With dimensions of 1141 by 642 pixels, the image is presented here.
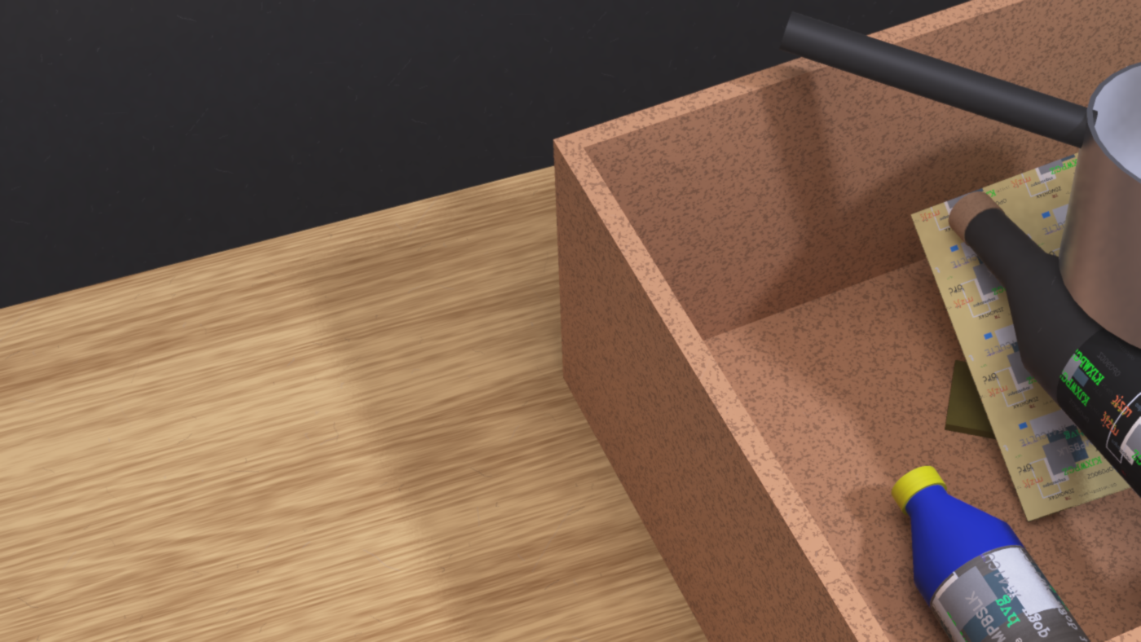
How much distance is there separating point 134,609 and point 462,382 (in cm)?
25.0

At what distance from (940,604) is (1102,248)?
0.719ft

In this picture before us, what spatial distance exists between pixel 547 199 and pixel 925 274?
265mm

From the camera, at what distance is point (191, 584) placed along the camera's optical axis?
110.3 cm

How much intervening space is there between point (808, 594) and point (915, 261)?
427 millimetres

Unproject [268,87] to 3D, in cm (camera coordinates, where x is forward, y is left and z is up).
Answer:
(142.0, 23.2, 18.0)

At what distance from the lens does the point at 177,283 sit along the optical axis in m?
1.249

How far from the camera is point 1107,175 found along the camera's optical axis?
0.954 metres

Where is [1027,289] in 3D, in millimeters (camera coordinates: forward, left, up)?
(1052, -260, 18)

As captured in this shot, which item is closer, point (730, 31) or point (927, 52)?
point (927, 52)

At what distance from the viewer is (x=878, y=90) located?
1088mm

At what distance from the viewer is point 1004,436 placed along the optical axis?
1.117 m

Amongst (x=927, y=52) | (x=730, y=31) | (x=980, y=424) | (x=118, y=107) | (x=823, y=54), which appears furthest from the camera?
(x=730, y=31)

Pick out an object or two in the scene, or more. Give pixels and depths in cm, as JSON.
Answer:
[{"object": "bottle", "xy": [1060, 336], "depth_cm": 101.5}]

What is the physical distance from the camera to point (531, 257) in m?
1.257

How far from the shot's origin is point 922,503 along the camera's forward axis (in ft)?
3.518

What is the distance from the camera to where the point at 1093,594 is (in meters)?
1.082
